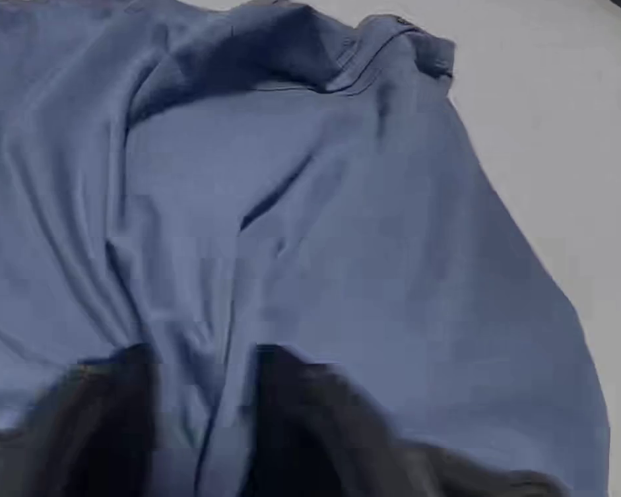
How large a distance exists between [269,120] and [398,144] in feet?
0.245

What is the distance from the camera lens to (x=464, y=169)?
0.212 m

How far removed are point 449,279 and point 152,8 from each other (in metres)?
0.238

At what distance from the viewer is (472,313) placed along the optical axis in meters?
0.171

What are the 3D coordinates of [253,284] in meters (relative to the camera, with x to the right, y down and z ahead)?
(-0.022, 0.015, 0.150)

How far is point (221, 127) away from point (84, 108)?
0.077m

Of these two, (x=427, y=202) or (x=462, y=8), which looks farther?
(x=462, y=8)

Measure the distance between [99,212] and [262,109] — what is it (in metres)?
0.107

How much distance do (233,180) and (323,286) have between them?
0.065 metres

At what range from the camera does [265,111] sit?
0.198 metres

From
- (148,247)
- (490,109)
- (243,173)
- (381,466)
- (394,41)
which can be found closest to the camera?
(381,466)

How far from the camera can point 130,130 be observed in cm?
17.4

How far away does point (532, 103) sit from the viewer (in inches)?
9.90

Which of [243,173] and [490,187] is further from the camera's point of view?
[490,187]

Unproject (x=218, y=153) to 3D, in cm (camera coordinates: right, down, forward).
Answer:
(-4.5, -4.7, 17.9)

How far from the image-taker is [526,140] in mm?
224

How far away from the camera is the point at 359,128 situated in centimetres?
20.7

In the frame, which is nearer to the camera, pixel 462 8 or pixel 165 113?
pixel 165 113

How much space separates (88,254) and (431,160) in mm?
184

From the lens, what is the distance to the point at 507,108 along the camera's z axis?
0.239 metres

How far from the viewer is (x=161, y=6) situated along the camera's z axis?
7.75 inches

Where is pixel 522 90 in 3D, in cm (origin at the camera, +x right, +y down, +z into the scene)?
(17.8, -11.5, 25.8)

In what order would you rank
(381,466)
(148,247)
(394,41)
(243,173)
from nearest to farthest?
(381,466), (148,247), (243,173), (394,41)
